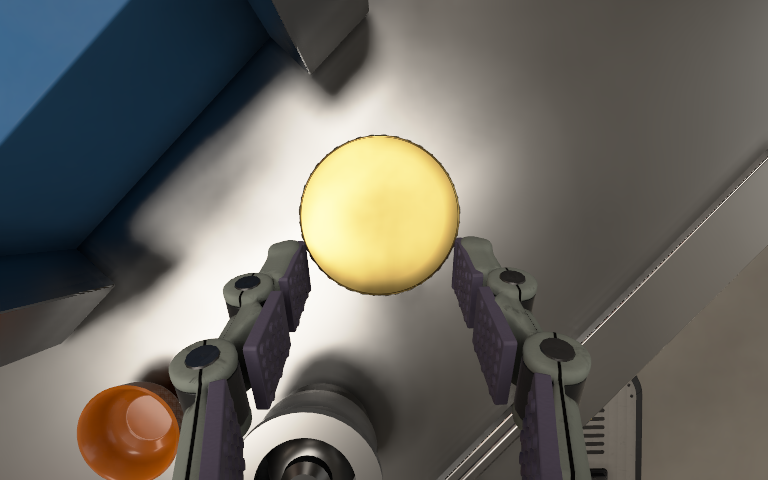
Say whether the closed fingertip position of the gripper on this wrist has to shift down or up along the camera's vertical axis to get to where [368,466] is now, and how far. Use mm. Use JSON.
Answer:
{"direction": "down", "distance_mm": 157}

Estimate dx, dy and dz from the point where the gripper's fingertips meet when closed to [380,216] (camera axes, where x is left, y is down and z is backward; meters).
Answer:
(0.000, -0.025, -0.007)

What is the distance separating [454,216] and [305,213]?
5.6 cm

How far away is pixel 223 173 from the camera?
365 millimetres

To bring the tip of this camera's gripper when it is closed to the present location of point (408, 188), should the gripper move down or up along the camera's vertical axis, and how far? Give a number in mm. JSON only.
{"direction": "up", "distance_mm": 36}

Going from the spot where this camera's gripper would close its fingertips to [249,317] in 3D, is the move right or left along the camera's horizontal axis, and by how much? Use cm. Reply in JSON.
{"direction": "left", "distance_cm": 3.6}

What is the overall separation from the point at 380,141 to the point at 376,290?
5.6 cm

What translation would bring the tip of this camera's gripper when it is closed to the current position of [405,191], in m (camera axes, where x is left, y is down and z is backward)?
(-0.009, -0.035, -0.007)

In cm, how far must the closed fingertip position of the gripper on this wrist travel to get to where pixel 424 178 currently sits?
4.3

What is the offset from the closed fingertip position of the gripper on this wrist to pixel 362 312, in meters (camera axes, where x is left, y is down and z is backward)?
(0.019, 0.053, -0.233)

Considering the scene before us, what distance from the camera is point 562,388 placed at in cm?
8.2

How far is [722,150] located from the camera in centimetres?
36.4

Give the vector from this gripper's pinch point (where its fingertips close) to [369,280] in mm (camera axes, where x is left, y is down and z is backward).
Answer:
(4, -1, -9)

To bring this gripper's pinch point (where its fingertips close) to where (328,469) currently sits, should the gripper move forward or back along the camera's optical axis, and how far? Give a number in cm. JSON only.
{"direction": "forward", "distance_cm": 16.6}

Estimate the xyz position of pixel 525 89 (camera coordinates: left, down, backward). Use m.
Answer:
(-0.131, -0.140, -0.361)

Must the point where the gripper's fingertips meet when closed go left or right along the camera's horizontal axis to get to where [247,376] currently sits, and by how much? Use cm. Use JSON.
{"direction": "left", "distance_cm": 3.7}

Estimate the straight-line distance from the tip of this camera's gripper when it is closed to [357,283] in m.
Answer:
0.012

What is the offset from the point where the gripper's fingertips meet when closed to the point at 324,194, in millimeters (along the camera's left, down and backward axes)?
(21, -34, -7)

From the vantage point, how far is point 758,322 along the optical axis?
4.051 ft

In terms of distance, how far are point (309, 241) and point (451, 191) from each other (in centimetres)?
5.7
